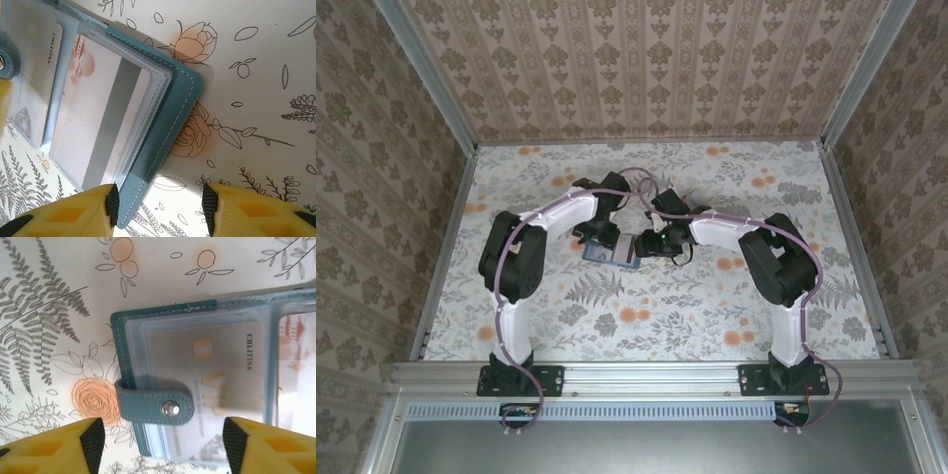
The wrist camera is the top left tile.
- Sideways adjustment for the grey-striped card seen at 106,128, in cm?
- Around 2.9 cm to the left.
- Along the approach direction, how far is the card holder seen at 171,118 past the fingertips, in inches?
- Around 0.5 in forward.
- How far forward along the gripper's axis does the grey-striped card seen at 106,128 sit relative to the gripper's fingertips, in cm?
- 2.1 cm.
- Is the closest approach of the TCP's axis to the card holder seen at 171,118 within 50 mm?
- Yes.
